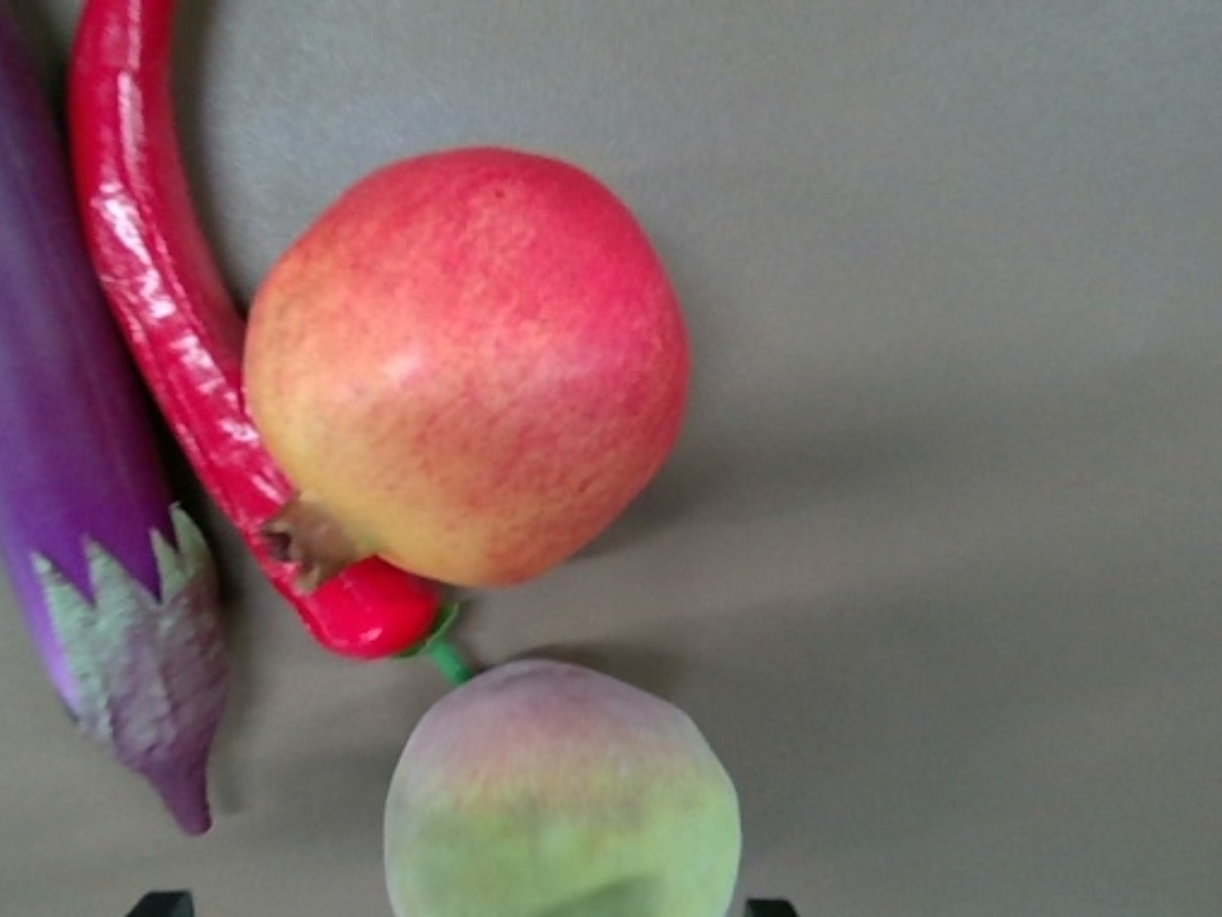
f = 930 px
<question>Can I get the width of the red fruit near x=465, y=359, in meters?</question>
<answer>0.08 m</answer>
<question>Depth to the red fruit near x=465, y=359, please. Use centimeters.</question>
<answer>Somewhere near 15 cm.</answer>
